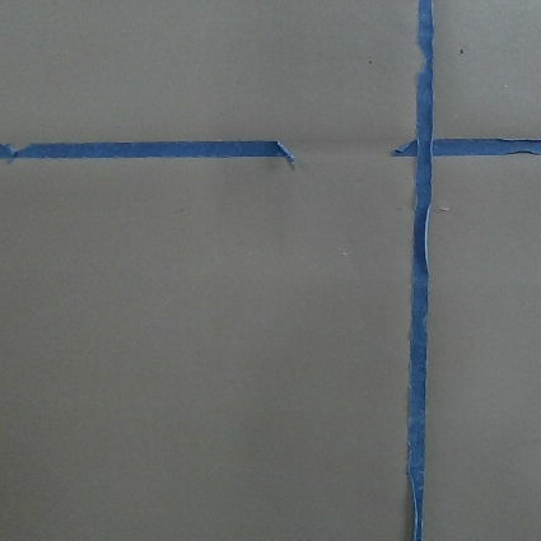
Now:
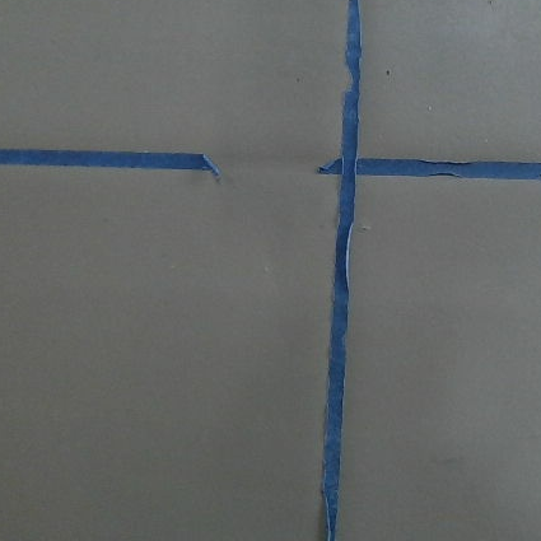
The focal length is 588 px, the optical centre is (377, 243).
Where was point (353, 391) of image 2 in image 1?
[436, 373]
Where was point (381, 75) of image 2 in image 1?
[454, 54]
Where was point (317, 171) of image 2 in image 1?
[392, 153]
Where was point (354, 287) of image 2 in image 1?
[434, 268]
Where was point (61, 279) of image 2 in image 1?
[140, 269]
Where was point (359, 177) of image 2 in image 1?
[436, 158]
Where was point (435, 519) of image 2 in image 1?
[524, 499]
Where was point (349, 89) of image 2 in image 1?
[422, 70]
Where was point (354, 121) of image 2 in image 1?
[428, 102]
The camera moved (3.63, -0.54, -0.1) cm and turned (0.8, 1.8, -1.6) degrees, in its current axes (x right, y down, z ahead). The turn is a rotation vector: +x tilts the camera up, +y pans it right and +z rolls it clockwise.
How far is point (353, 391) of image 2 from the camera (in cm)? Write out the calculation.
In image 1: (436, 373)
Lens distortion: small
Without the rotation = (436, 373) rotated by (-0.8, -1.8, 1.6) degrees = (414, 383)
Shift in x = 414 - 353 = 61 px
Pixels from centre = 414 - 377 = 37 px
Depth = (focal length * move right - pixels from centre * move ahead) / shift = (588 * 3.63 - 37 * (-0.1)) / 61 = (2134.44 - (-3.7)) / 61 = 2138.14 / 61 = 35.1 cm
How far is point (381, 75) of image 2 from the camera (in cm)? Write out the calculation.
In image 1: (454, 54)
Lens distortion: small
Without the rotation = (454, 54) rotated by (-0.8, -1.8, 1.6) degrees = (440, 66)
Shift in x = 440 - 381 = 59 px
Pixels from centre = 440 - 377 = 63 px
Depth = (focal length * move right - pixels from centre * move ahead) / shift = (588 * 3.63 - 63 * (-0.1)) / 59 = (2134.44 - (-6.3)) / 59 = 2140.74 / 59 = 36.3 cm
